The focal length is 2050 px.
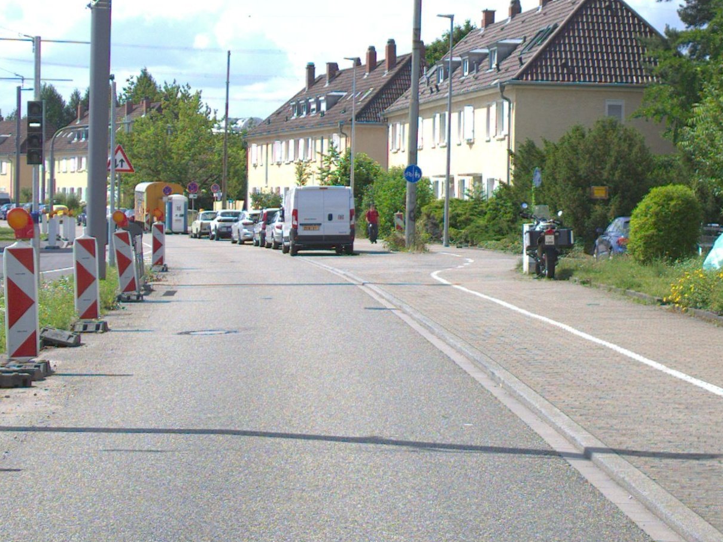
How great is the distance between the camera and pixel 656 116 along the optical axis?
77145 mm

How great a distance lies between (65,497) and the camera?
1074cm

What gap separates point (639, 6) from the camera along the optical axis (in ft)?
258

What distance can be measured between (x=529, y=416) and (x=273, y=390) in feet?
8.37

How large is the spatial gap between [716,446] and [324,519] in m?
3.94

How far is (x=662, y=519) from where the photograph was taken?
10.2 metres

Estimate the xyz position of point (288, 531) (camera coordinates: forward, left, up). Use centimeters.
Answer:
(957, 34, -121)

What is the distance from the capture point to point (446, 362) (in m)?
19.7

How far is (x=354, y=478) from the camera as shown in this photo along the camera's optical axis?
1131 cm

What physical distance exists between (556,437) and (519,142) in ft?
215

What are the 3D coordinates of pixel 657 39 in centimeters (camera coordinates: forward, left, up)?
(7589, -1097, 854)

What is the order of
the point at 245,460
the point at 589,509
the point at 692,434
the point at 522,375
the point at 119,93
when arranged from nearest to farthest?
the point at 589,509 < the point at 245,460 < the point at 692,434 < the point at 522,375 < the point at 119,93

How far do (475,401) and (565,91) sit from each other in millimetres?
61359

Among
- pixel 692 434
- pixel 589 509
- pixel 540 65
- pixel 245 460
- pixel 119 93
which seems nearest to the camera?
pixel 589 509

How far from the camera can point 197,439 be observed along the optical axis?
13.1m

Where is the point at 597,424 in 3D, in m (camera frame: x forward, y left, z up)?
(14.25, -1.64, -1.06)

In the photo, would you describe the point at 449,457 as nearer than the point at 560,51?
Yes

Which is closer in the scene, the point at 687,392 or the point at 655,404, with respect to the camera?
the point at 655,404

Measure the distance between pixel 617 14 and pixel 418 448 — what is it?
66914 millimetres

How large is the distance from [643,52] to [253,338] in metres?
56.7

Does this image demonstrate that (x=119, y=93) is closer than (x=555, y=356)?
No

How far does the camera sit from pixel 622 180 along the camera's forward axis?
6601 cm

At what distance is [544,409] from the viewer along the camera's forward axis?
15.6 m
